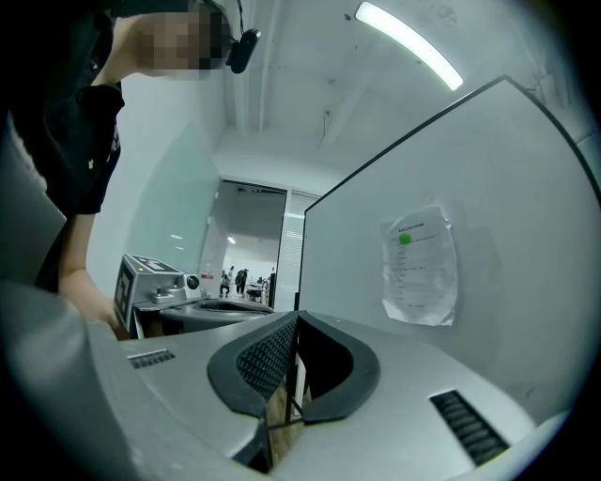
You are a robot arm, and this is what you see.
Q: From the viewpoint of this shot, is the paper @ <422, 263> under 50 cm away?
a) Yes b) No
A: a
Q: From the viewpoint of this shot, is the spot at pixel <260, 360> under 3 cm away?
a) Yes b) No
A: b
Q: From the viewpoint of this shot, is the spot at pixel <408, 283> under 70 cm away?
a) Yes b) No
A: a
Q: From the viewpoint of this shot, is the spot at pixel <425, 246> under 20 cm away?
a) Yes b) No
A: b
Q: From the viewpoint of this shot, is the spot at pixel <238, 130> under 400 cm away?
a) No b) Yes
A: b
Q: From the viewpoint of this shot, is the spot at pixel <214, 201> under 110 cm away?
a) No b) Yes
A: a
